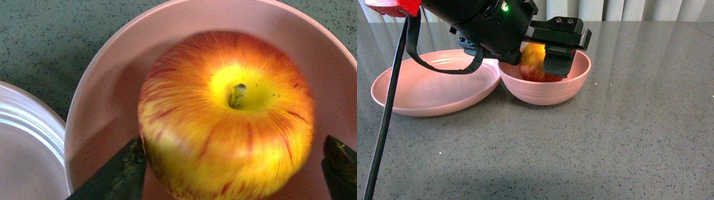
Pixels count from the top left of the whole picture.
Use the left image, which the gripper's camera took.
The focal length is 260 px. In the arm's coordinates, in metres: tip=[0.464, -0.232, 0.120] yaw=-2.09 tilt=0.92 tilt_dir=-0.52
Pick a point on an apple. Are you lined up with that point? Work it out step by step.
Apple: at (227, 119)
Where the gripper would land if it went straight down: (227, 139)
Error right in the picture ≈ -0.001 m
Error up in the picture ≈ 0.003 m
Picture right, in the arm's axes = (cos(yaw), sin(yaw)) = (cos(-2.09), sin(-2.09)) = (-0.496, -0.868)
Picture up, in the arm's axes = (-sin(yaw), cos(yaw)) = (0.868, -0.496)
Move = error right × picture right + error up × picture up = -0.001 × (-0.496, -0.868) + 0.003 × (0.868, -0.496) = (0.003, -0.001) m
Target = tip + move = (0.464, -0.232) + (0.003, -0.001) = (0.467, -0.233) m
Distance to move = √(0.003² + (-0.001)²) = 0.003 m
Lined up (within 0.02 m)? 0.003 < 0.02, so yes
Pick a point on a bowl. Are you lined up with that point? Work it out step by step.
Bowl: at (102, 114)
Where the gripper would land if it went straight down: (227, 139)
Error right in the picture ≈ -0.055 m
Error up in the picture ≈ 0.012 m
Picture right, in the arm's axes = (cos(yaw), sin(yaw)) = (cos(-2.09), sin(-2.09)) = (-0.496, -0.868)
Picture up, in the arm's axes = (-sin(yaw), cos(yaw)) = (0.868, -0.496)
Move = error right × picture right + error up × picture up = -0.055 × (-0.496, -0.868) + 0.012 × (0.868, -0.496) = (0.038, 0.042) m
Target = tip + move = (0.464, -0.232) + (0.038, 0.042) = (0.502, -0.190) m
Distance to move = √(0.038² + 0.042²) = 0.057 m
Lined up (within 0.02 m)? 0.057 ≥ 0.02, so no
